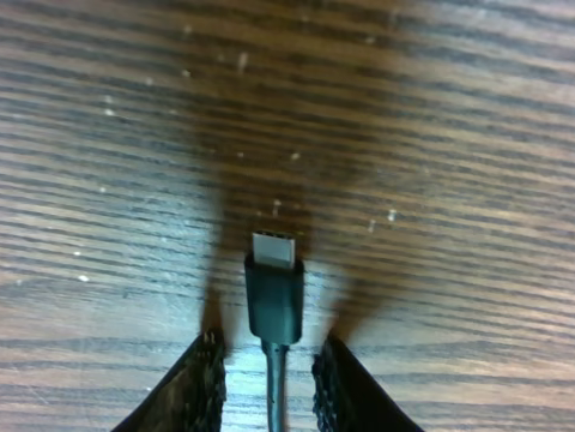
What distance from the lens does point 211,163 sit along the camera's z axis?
0.072 metres

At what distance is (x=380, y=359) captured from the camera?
0.323ft

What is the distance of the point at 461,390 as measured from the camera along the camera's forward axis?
0.340 feet

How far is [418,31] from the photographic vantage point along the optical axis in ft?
0.193

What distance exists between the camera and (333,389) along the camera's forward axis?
80mm

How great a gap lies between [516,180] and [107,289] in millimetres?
89

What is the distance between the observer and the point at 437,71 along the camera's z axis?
6.2 centimetres

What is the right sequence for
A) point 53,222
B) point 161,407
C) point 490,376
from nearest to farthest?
point 161,407 → point 53,222 → point 490,376

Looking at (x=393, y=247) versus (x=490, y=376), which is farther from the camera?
(x=490, y=376)

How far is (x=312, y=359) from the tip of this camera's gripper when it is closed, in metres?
0.010

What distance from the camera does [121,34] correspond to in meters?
0.060

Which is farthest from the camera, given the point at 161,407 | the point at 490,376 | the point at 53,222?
the point at 490,376

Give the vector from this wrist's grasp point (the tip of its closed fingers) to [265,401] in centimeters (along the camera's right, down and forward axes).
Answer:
(-0.4, 1.8, 1.5)

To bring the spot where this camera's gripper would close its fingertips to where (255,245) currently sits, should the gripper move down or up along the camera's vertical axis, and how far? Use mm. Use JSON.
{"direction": "up", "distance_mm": 28}

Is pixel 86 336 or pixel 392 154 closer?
pixel 392 154

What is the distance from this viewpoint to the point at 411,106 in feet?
0.213

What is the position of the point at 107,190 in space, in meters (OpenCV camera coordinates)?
(-0.035, -0.005, 0.075)

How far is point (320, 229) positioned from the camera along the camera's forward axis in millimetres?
78

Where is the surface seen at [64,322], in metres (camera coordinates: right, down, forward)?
(-0.056, 0.027, 0.096)

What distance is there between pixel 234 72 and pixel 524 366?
9.8cm

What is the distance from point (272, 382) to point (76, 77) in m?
0.082

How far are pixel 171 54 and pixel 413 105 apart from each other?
40mm

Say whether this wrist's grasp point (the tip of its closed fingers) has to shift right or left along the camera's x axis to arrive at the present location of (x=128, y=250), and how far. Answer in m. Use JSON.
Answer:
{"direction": "left", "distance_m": 0.032}

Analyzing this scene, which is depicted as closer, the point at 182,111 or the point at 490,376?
the point at 182,111

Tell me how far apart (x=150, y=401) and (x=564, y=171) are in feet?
0.266

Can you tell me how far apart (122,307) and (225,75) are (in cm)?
6.1

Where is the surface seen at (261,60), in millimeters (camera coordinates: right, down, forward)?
(-4, -25, 62)
